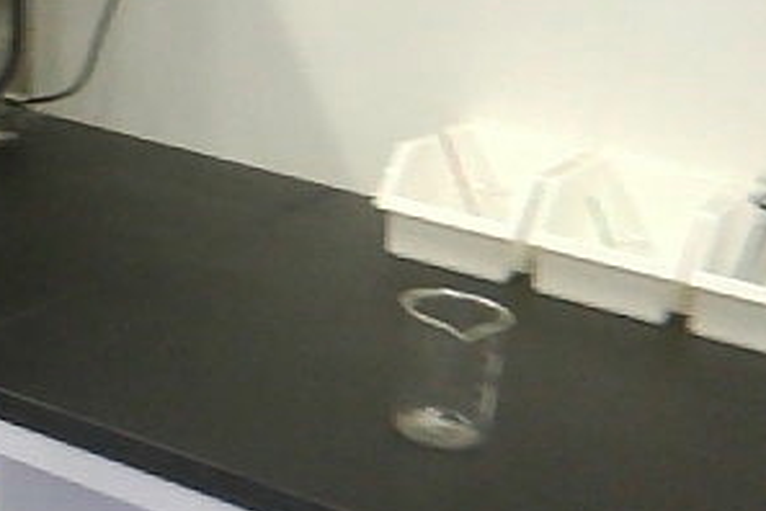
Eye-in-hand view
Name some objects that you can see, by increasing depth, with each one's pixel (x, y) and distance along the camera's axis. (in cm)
1. clear glass beaker: [452, 339], 91.4 cm
2. white plastic tray: [460, 197], 141.9 cm
3. white plastic tray: [617, 233], 144.1 cm

